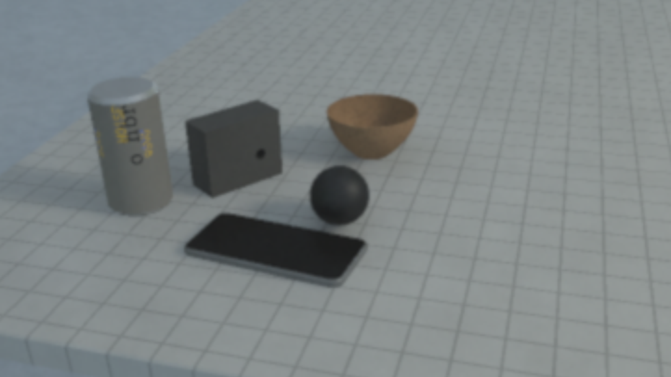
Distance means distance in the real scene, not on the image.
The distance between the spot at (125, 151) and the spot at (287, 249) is 18.2 cm.
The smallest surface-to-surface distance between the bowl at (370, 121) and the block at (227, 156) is 5.9 cm.
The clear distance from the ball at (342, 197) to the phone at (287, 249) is 1.1 cm.
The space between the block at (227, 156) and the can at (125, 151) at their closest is 2.7 cm.
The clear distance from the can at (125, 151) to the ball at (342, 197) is 14.6 cm.
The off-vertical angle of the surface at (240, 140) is 0°.
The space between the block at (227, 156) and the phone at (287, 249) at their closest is 4.7 cm.
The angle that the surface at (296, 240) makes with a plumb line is 90°.
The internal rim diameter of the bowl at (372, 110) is 9.6 cm.
